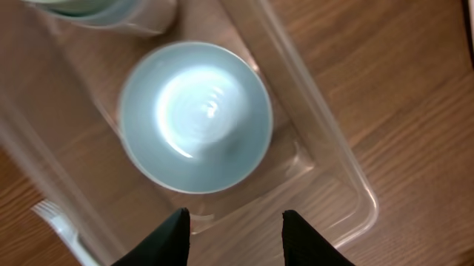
* **the fork left or right of hand:** Left.
* **forward gap from the jaw tips along the tool axis to the fork:** 13.3 cm.
